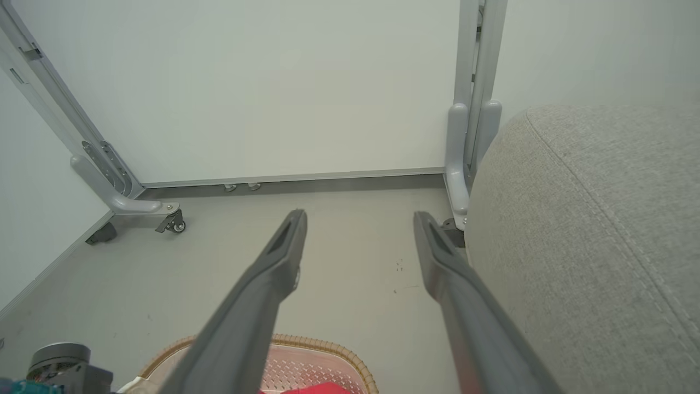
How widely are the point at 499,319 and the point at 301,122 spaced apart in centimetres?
63.5

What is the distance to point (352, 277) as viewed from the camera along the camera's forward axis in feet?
1.813

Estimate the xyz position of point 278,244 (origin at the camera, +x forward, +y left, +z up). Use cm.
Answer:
(9.3, 2.5, -1.7)

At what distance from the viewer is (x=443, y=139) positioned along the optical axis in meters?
0.624

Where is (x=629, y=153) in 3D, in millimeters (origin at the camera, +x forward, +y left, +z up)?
(197, -214, 33)

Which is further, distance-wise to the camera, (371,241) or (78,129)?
(78,129)

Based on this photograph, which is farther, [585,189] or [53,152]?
[53,152]

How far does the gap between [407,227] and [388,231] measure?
0.153ft

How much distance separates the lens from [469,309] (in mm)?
67

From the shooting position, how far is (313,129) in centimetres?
65.1

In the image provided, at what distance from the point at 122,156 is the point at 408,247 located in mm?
868

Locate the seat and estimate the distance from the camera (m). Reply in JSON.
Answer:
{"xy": [591, 219], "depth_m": 0.183}

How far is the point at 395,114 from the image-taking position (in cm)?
60.2

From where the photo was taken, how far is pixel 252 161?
736mm

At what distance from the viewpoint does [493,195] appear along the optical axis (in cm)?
31.0

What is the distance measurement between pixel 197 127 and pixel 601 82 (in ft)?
2.971

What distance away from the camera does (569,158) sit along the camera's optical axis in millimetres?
226
